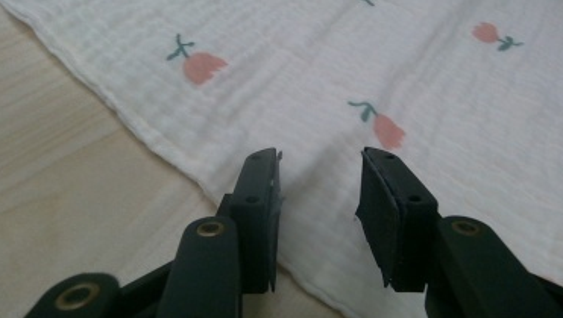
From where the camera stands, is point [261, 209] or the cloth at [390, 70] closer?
Point [261, 209] sits closer.
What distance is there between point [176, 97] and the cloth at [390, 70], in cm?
About 9.9 cm, straight-line.
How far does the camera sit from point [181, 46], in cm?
The depth is 14.5 cm.
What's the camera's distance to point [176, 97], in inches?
Somewhere near 5.2 in.
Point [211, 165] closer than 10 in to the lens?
Yes
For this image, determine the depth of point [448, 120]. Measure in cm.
Approximately 14.6 cm.
